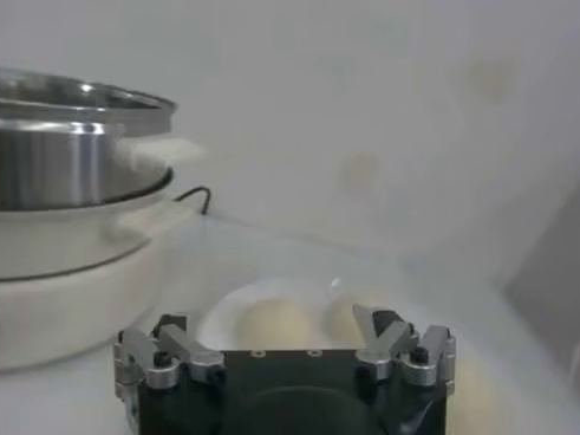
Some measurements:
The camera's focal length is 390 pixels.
Out of point <370, 229> and point <24, 304>, the one further from the camera is point <370, 229>.
Point <248, 124> sits 65.5 cm from the camera.
Along the camera's viewing axis, point <504, 242> is 61.3 cm out.
Point <425, 106> has a depth from the camera of 58.7 cm.
The estimated depth of point <73, 284> from the camera is 27.8 cm.
The camera is separated from point <99, 409> by 29.0 cm.
